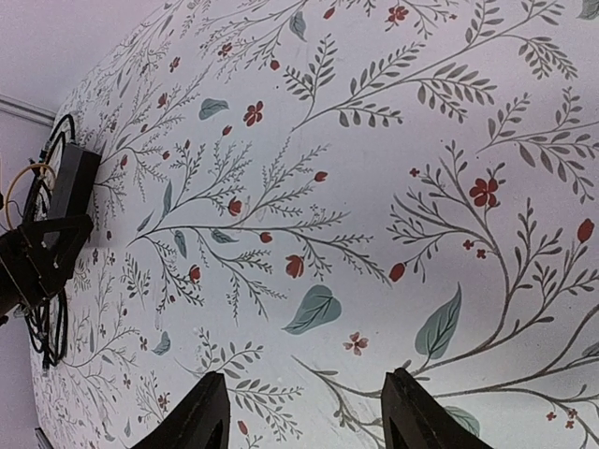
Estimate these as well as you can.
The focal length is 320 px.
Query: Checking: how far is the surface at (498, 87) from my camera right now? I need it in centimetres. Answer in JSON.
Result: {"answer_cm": 11.8}
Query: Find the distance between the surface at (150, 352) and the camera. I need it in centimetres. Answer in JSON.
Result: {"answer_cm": 21.6}
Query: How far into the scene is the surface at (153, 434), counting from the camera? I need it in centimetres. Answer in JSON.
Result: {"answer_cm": 5.7}
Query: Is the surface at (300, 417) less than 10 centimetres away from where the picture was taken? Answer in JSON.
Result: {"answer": false}
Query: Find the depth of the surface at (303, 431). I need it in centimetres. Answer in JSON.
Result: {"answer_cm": 14.2}
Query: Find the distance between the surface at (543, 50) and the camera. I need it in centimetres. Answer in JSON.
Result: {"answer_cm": 10.7}
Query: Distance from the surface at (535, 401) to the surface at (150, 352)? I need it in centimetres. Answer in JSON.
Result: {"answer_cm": 24.9}
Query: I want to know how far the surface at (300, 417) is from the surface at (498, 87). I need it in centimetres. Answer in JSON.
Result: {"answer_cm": 18.9}
